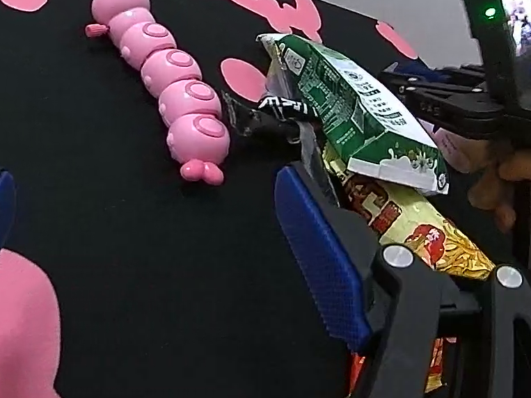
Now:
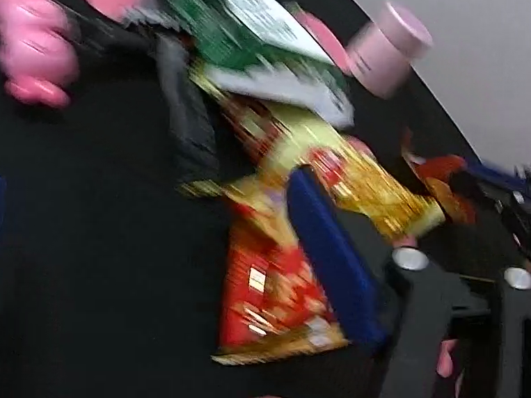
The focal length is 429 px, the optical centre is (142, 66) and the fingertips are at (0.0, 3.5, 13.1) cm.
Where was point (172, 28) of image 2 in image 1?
[303, 112]
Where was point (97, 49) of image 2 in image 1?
[246, 131]
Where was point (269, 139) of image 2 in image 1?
[386, 218]
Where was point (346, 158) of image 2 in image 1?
[445, 233]
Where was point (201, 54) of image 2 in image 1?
[328, 138]
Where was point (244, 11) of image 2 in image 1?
[364, 98]
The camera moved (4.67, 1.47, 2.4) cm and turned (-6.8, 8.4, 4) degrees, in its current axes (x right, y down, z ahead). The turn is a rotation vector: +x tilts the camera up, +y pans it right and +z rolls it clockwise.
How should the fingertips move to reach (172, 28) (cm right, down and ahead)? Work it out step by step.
Match in image 1: (303, 112)
Lens distortion: too large to triangulate
Estimated depth ≈ 23.4 cm
Right of the camera = (x - centre x) · depth / focal length = (172 - 142) · 23.4 / 429 = 1.6 cm
Down from the camera = (y - centre y) · depth / focal length = (28 - 66) · 23.4 / 429 = -2.1 cm
Offset = (right, down, depth) - fingertips = (1.6, -2.1, 23.4) - (0.0, 3.5, 13.1) = (1.6, -5.6, 10.3) cm
Between the fingers? no
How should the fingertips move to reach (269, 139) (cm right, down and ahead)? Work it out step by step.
Match in image 1: (386, 218)
Lens distortion: too large to triangulate
Estimated depth ≈ 20.4 cm
Right of the camera ≈ 6.3 cm
Down from the camera ≈ 3.6 cm
Offset = (right, down, depth) - fingertips = (6.3, 3.6, 20.4) - (0.0, 3.5, 13.1) = (6.3, 0.1, 7.3) cm
Between the fingers? no
